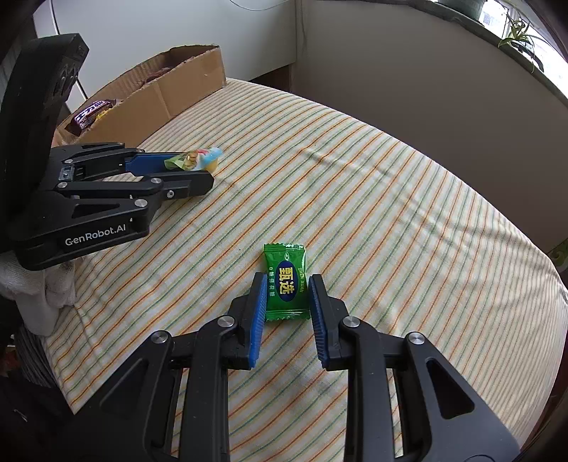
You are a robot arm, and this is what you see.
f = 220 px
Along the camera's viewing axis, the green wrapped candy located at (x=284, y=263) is 12.3 centimeters out.
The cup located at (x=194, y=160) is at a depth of 14.1 centimeters.
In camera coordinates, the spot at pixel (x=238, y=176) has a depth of 16.9 centimeters.
